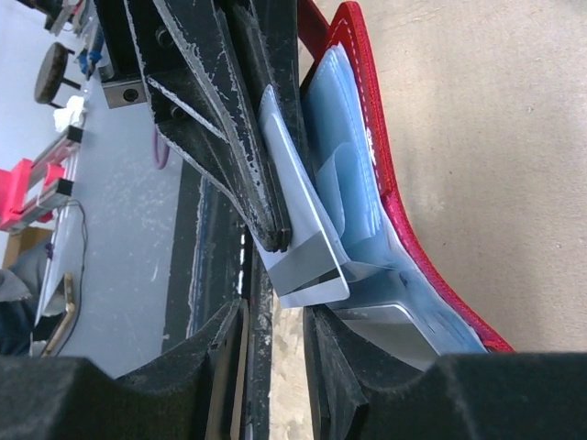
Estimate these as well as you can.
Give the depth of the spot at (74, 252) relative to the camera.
625mm

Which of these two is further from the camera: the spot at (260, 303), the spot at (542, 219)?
the spot at (260, 303)

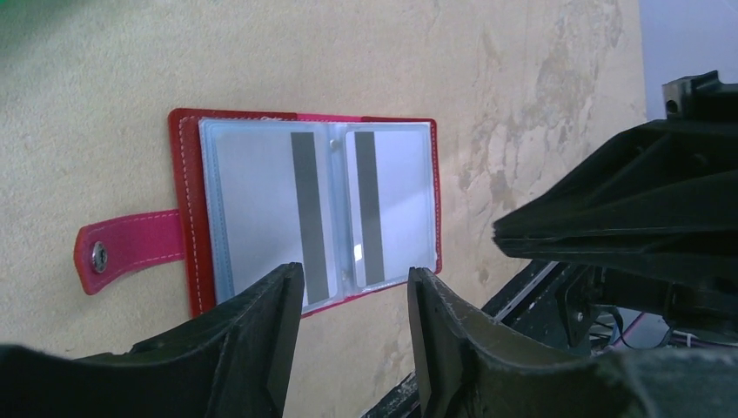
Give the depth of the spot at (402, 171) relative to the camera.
223mm

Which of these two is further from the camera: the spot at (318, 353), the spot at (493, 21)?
the spot at (493, 21)

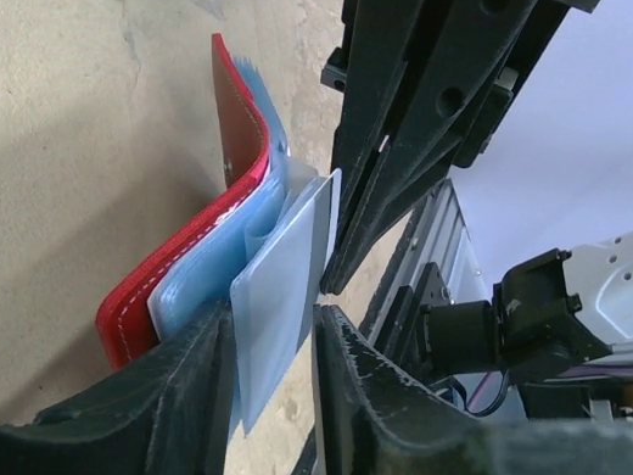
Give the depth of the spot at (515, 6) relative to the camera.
147mm

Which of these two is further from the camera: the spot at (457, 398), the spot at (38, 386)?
the spot at (457, 398)

